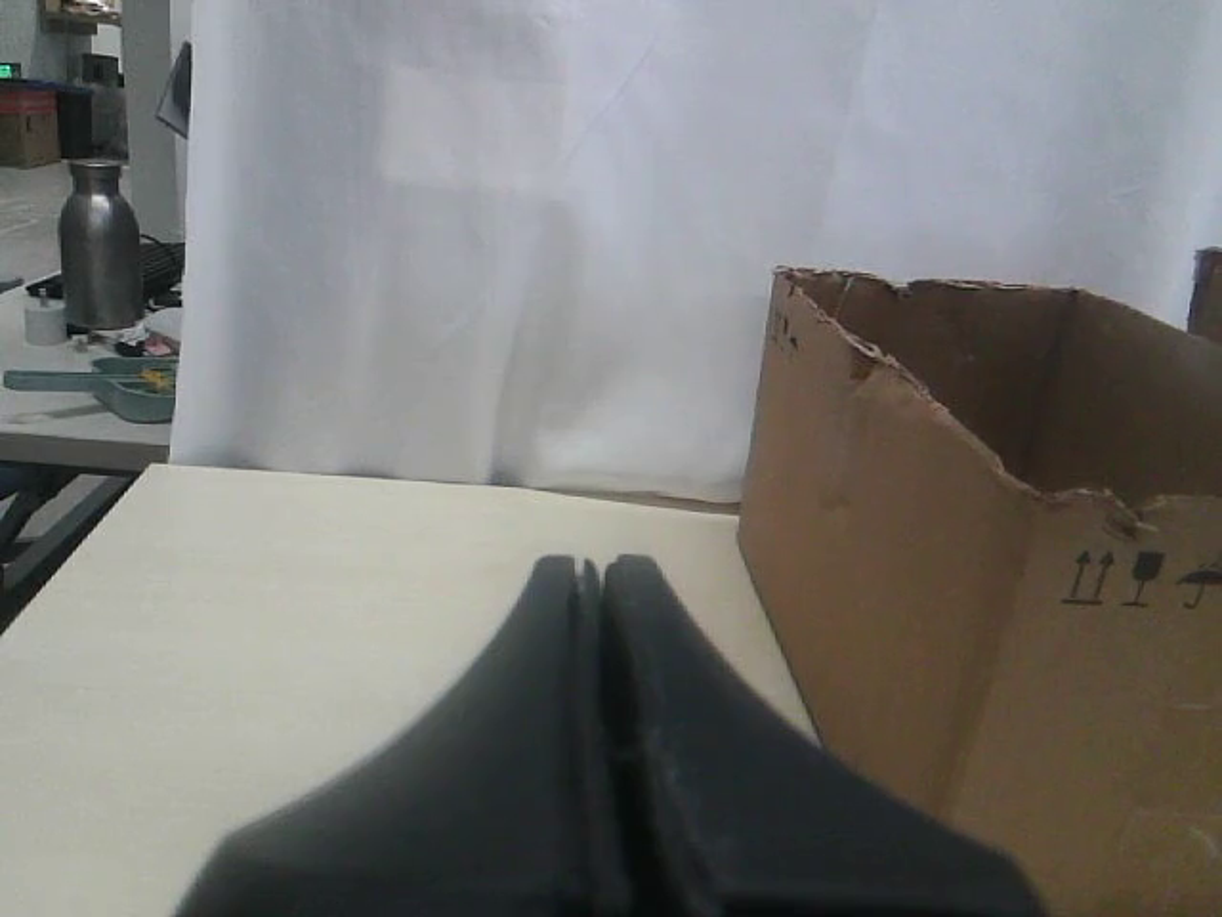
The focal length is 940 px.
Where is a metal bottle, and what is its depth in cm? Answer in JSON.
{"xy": [100, 234], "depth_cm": 91.4}
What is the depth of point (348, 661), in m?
0.486
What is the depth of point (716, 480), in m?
0.707
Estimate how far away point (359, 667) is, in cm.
48.2
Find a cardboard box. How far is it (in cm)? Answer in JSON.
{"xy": [990, 591], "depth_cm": 30.9}
